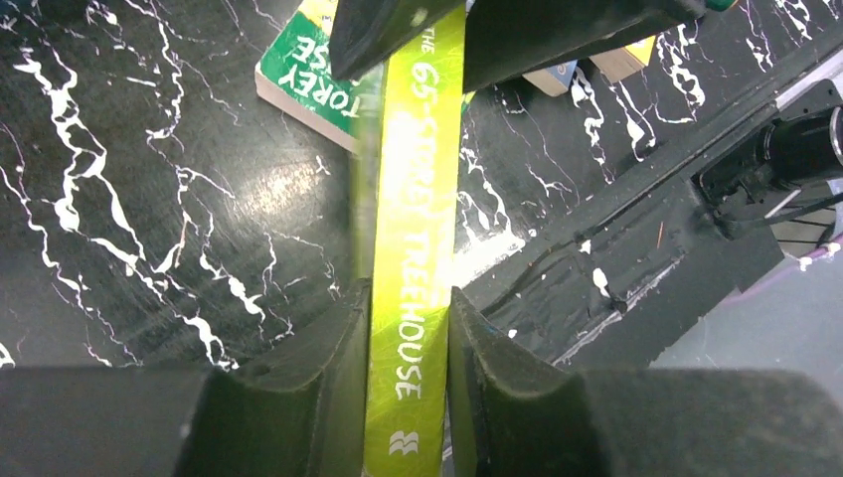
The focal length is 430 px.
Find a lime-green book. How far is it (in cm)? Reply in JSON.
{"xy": [413, 249], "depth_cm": 12.2}
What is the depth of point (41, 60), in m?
0.267
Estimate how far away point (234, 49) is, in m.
0.295
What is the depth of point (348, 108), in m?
0.286
